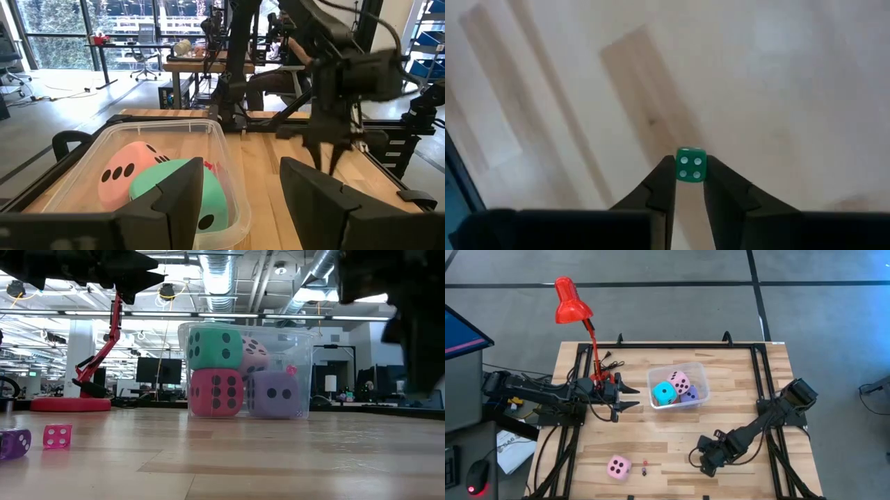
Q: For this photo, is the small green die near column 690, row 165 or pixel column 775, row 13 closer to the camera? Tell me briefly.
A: the small green die near column 690, row 165
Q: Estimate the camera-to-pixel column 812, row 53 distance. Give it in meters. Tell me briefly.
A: About 0.130 m.
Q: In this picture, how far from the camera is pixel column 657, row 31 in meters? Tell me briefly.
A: 0.144 m from the camera.
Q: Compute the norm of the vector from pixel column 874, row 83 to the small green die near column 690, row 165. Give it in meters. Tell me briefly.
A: Around 0.118 m.
